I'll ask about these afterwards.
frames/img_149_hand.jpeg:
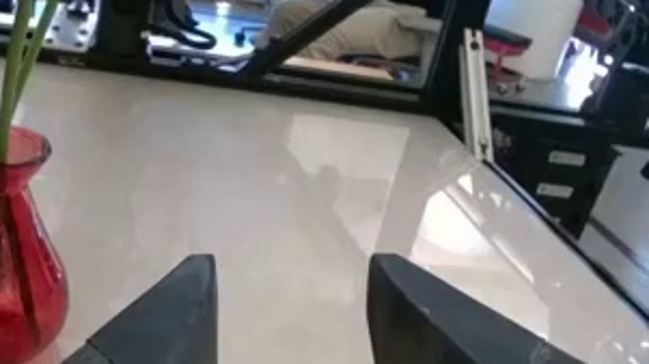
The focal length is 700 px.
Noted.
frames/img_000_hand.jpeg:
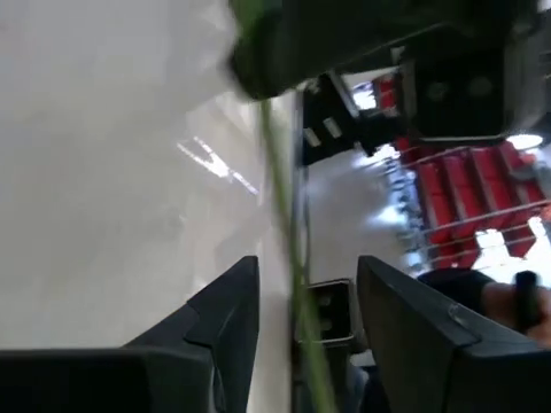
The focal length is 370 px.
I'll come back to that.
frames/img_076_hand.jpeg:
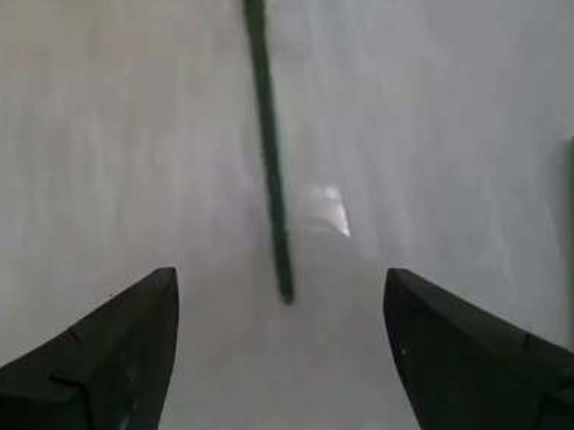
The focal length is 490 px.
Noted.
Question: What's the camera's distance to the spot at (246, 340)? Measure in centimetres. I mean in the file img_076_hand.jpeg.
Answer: 13.5

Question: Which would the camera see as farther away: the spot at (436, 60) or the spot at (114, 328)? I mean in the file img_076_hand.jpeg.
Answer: spot at (436, 60)

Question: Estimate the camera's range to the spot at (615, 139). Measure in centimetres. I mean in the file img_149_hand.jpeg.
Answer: 89.8

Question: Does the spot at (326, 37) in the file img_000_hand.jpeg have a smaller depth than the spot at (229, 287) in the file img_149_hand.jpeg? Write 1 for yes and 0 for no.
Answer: 1

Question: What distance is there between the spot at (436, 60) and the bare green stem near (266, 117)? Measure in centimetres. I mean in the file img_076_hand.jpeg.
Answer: 5.4

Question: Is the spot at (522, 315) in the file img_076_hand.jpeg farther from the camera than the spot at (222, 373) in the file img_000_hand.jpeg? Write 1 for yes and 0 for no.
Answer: 1

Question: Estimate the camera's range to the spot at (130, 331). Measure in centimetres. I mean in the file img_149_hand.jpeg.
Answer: 7.7

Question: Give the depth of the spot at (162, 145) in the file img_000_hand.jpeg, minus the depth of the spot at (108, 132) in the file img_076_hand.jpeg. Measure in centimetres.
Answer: 6.8

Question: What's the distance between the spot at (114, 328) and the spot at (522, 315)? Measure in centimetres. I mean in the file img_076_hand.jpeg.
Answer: 11.1

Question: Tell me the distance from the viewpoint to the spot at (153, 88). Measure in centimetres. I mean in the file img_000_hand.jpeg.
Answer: 22.0

